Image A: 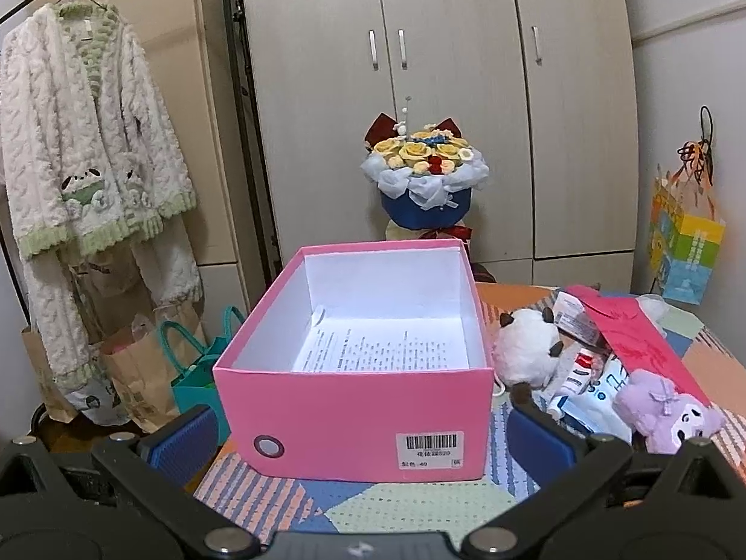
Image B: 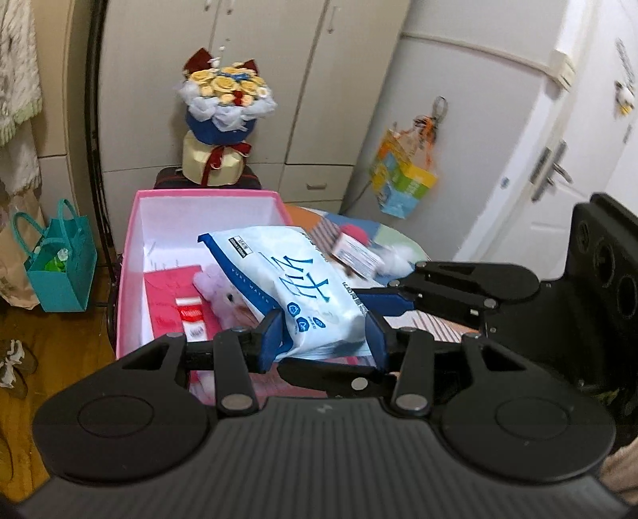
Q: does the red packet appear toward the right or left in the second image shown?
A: left
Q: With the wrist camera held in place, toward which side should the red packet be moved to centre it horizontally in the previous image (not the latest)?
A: left
